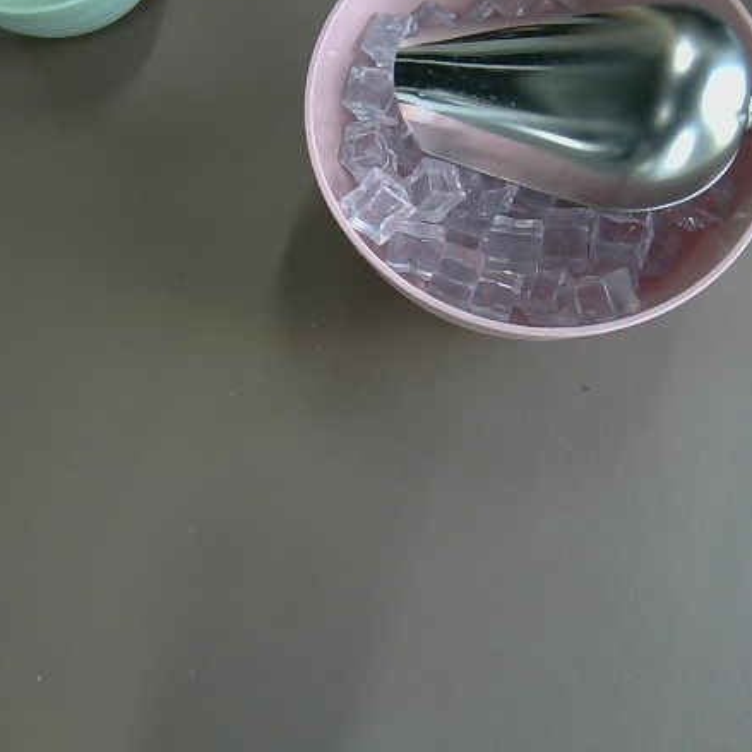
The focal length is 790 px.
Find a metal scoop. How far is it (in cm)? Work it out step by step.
Pixel: (622, 108)
Endpoints: (650, 7), (674, 203)
Apparent size = sqrt((674 - 650)**2 + (203 - 7)**2) = 197 px
Real size ~ 7.8 cm
Distance = focal length * real size / apparent size = 790 * 7.8 / 197 = 31.3 cm
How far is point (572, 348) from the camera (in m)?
0.404
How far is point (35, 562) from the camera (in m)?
0.381
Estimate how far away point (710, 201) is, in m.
0.352
